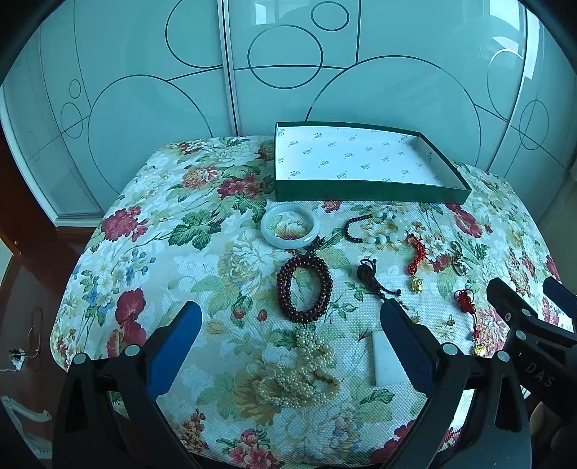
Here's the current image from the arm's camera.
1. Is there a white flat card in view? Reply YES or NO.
YES
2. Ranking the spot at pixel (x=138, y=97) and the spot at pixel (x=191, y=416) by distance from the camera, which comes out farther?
spot at pixel (x=138, y=97)
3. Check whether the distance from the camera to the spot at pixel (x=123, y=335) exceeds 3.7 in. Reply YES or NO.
YES
